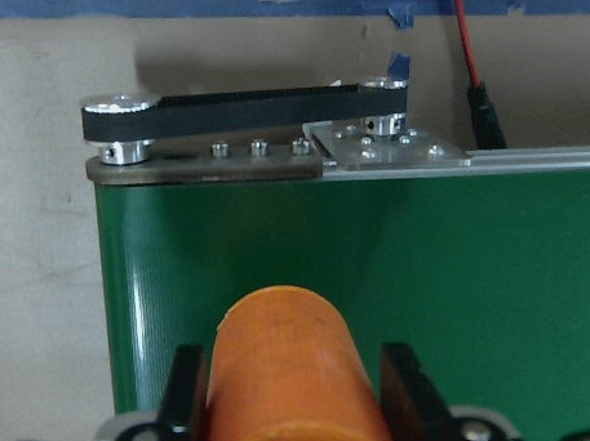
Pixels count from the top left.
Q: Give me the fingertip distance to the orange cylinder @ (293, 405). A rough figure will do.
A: Roughly 4 cm
